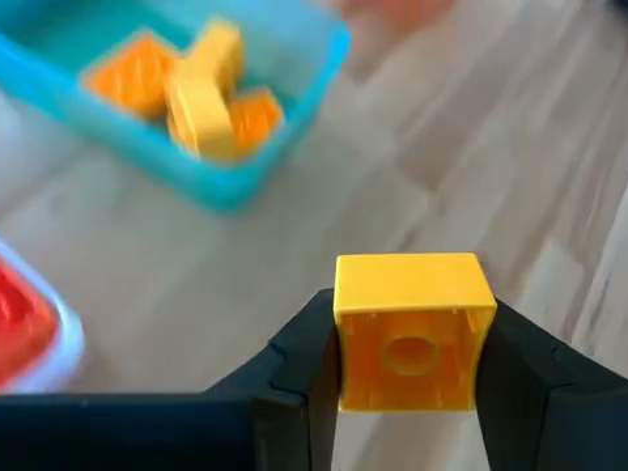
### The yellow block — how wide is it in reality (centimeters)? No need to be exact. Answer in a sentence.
It measures about 3 cm.

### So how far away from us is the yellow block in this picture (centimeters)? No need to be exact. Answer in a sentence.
The yellow block sits about 9 cm away.

